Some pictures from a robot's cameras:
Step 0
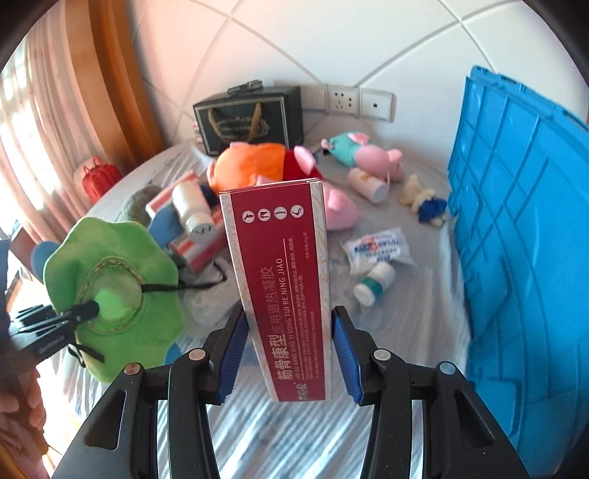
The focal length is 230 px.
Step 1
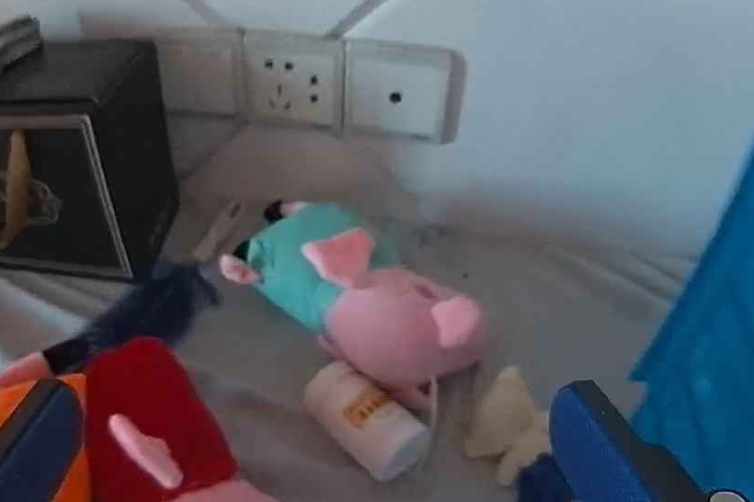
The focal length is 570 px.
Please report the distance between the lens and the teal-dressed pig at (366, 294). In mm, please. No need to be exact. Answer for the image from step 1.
around 346 mm
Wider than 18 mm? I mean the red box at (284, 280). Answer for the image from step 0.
yes
